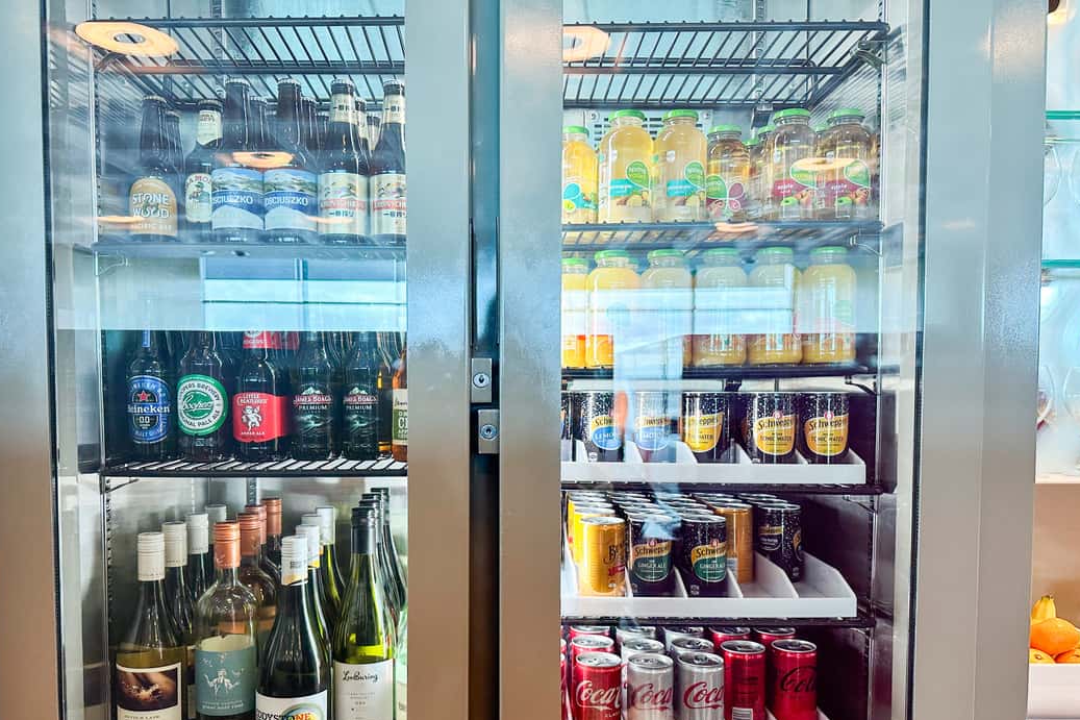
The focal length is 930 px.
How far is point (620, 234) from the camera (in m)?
1.217
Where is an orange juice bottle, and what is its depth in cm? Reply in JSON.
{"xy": [776, 307], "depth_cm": 122.5}
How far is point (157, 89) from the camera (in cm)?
127.7
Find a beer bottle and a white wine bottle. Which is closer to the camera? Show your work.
Beer bottle: at (388, 170), depth ≈ 123.3 cm
White wine bottle: at (365, 647), depth ≈ 136.7 cm
Comparison: 123.3 < 136.7
Answer: beer bottle
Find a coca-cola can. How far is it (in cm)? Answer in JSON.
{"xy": [700, 703], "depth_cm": 118.9}
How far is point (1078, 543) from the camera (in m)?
1.418
